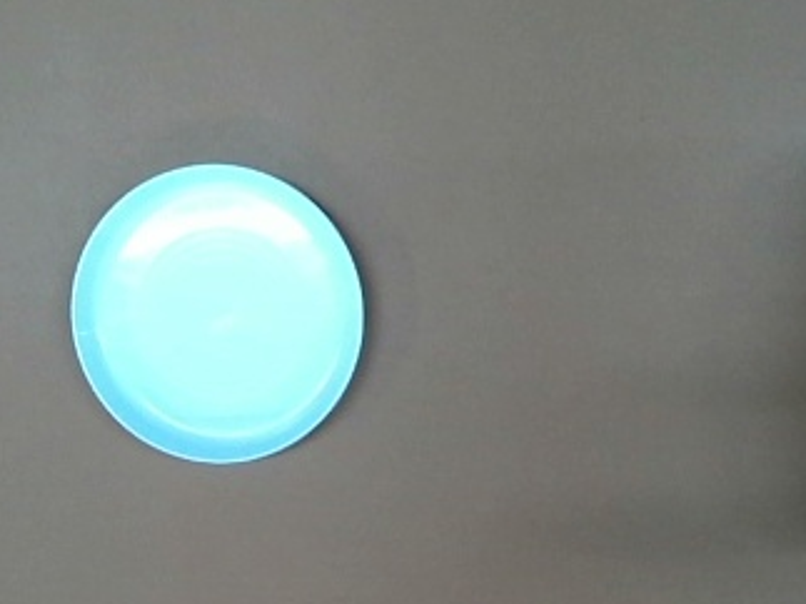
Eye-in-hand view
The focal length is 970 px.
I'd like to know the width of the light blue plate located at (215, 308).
My estimate is 18.4 centimetres.
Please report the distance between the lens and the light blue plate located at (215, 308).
Somewhere near 61.4 centimetres.
